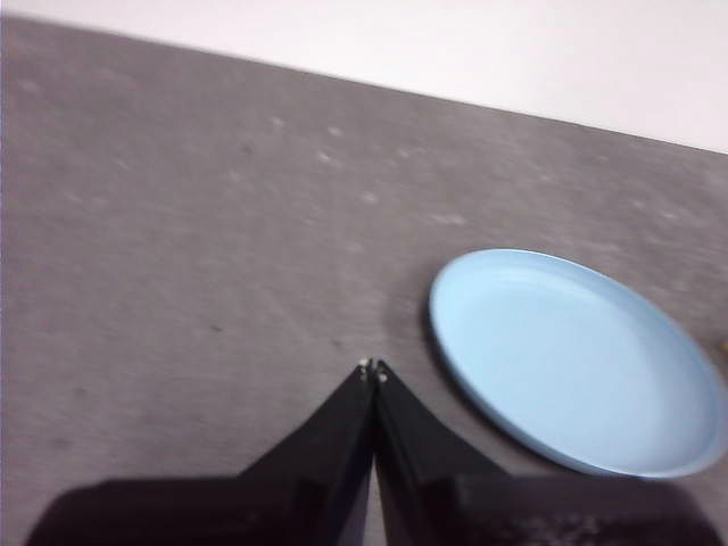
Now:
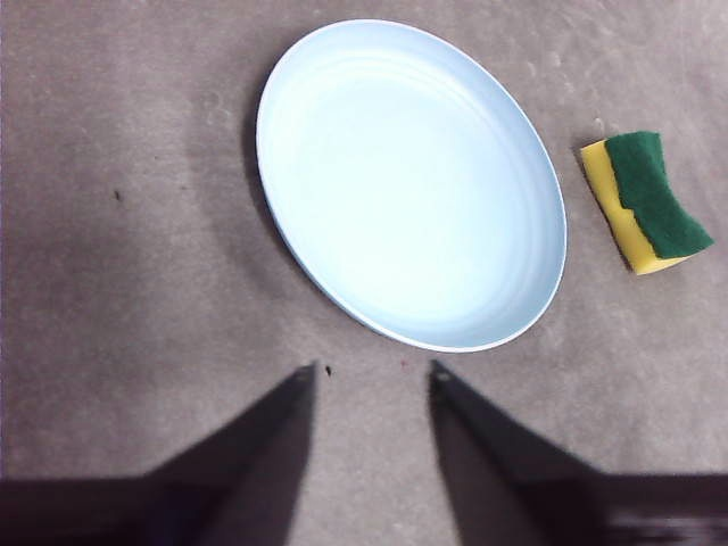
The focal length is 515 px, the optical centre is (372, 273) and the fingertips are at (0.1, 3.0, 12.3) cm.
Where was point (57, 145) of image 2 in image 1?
[303, 313]
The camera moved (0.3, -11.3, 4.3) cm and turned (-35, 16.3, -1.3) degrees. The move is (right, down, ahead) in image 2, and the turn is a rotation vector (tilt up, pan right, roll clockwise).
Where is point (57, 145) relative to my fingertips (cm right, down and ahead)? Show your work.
Match in image 1: (303, 313)
Lens distortion: small
Without the rotation = (303, 313) rotated by (35, -16.3, 1.3) degrees = (115, -51)
Parallax in y = -51 - 145 = -196 px
Pixels from centre = -51 - 273 = -324 px
Depth = (focal length * move down - pixels from centre * move ahead) / parallax = (515 * (-11.3) - (-324) * 4.3) / (-196) = (-5819.5 - (-1393.2)) / (-196) = -4426.3 / (-196) = 22.6 cm
Right of the camera = (x - centre x) * depth / focal length = (57 - 372) * 22.6 / 515 = -13.8 cm
Down from the camera = (y - centre y) * depth / focal length = (145 - 273) * 22.6 / 515 = -5.6 cm
From the fingertips = (right, down, depth) - fingertips = (-13.8, -5.6, 22.6) - (0.1, 3.0, 12.3) = (-13.9, -8.6, 10.3) cm
Between the fingers? no
